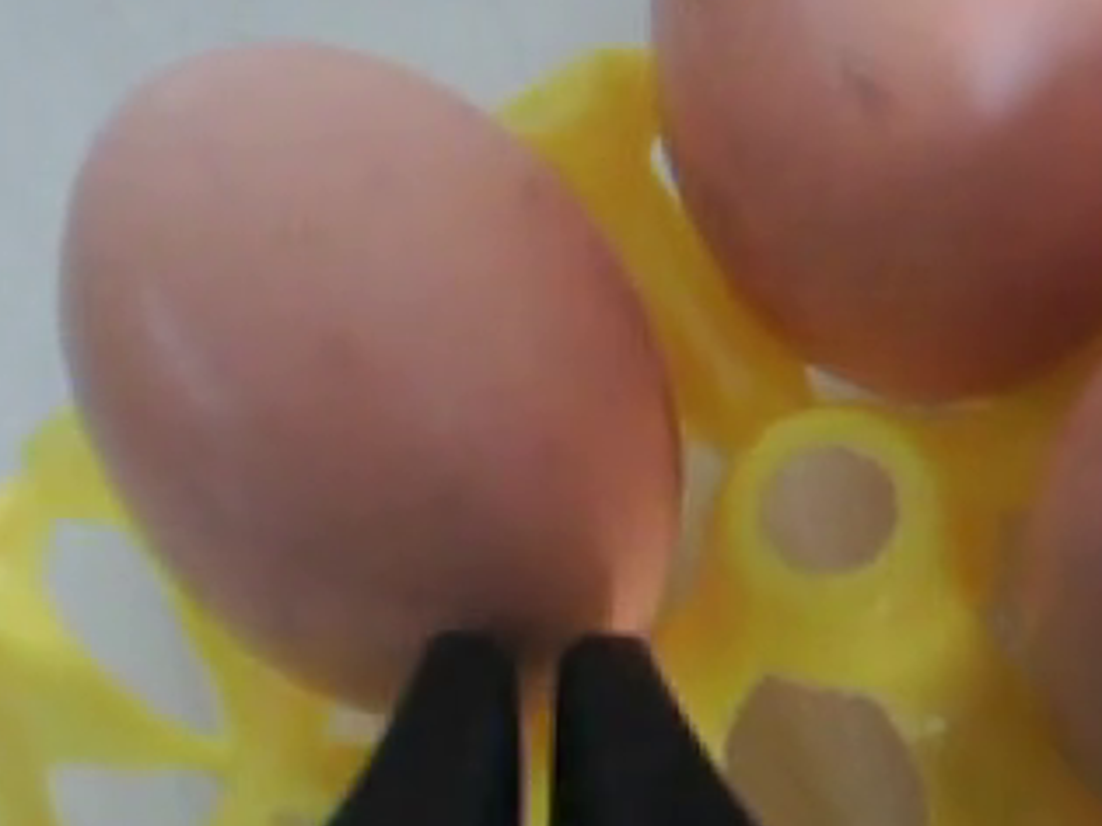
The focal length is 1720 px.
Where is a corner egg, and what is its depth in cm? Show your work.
Location: (348, 344)
Edge pixels: (269, 48), (442, 631)
Size in pixels = √((442 - 269)² + (631 - 48)²) = 608 px
Physical size ≈ 4.3 cm
Depth = focal length · physical size / size in pixels = 1720 · 4.3 / 608 = 12.2 cm
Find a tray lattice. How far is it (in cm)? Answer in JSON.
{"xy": [33, 628], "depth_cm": 15.8}
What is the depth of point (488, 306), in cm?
11.3
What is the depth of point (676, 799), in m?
0.094
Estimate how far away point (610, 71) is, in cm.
14.2
